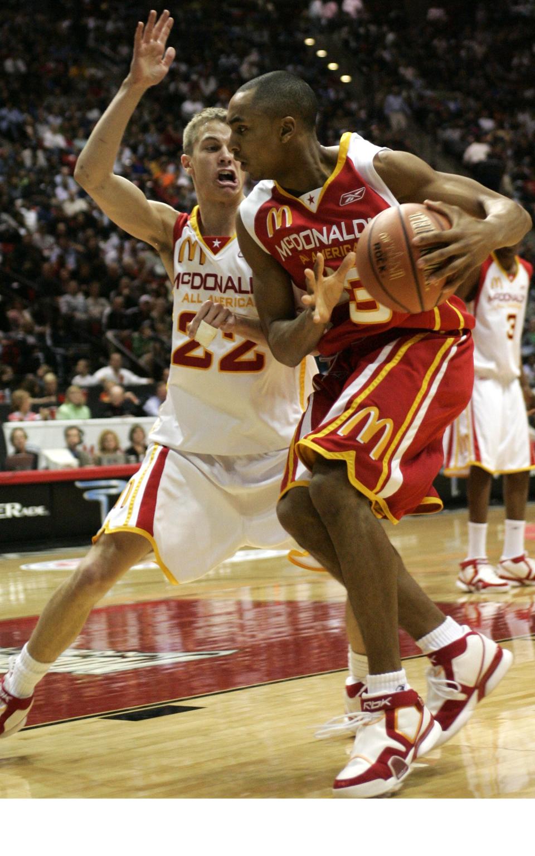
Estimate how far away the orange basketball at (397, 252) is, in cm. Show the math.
Edge pixels: (402, 203), (402, 313)
True size ≈ 26.0 cm
Size in the image = 313 - 203 = 110 px
Focal length ≈ 2150 px
Distance from the camera = focal length · true size / size in the image = 2150 · 26.0 / 110 = 508.2 cm
